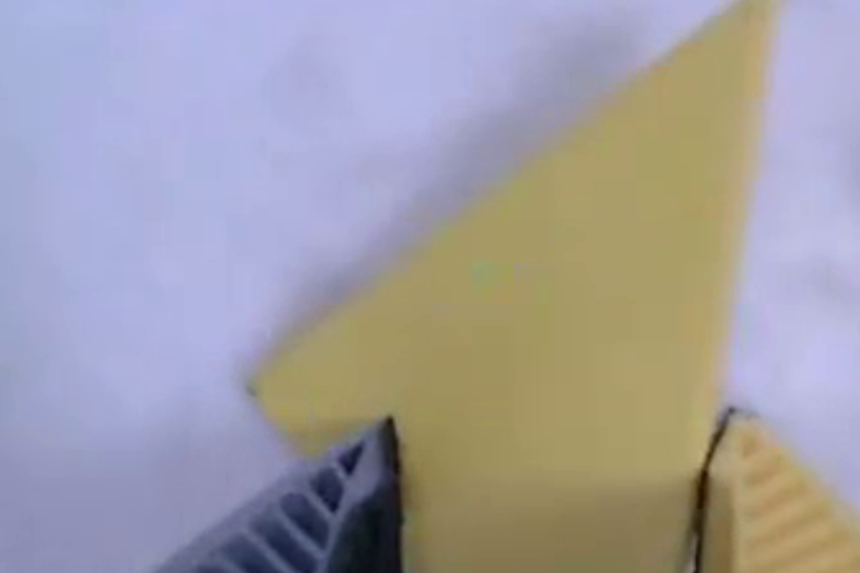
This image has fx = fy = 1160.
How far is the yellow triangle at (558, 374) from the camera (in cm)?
12.0
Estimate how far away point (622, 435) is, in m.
0.115
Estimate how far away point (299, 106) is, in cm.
11.6
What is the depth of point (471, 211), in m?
0.115
